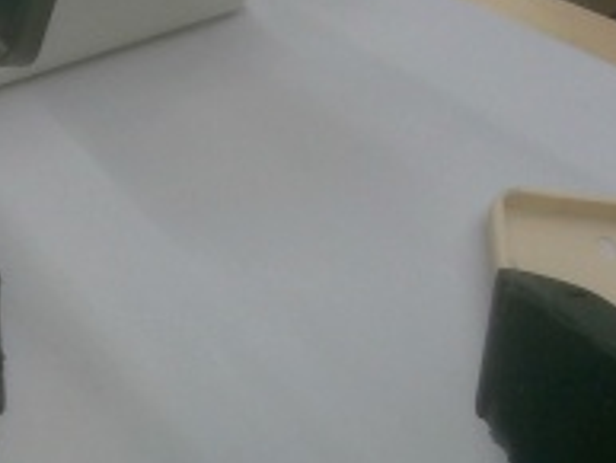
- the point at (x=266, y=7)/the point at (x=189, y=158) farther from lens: the point at (x=266, y=7)
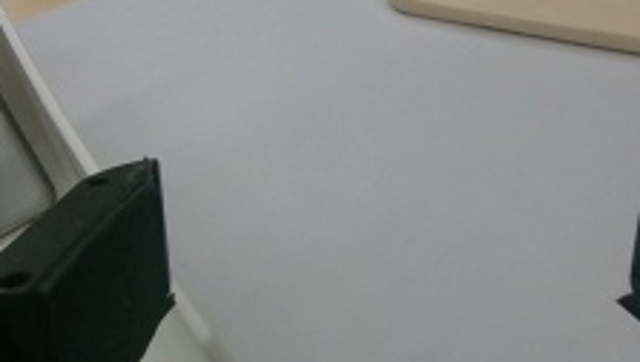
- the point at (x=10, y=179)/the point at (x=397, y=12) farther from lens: the point at (x=397, y=12)
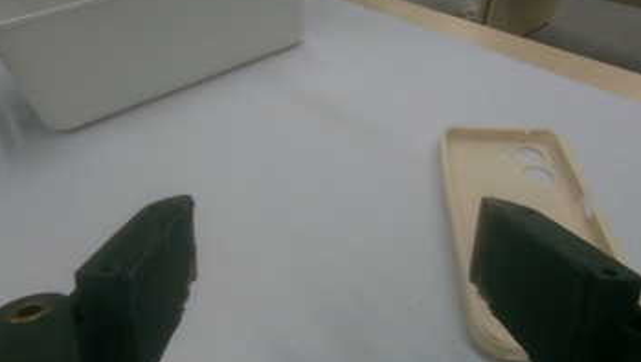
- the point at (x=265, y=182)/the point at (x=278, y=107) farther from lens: the point at (x=278, y=107)
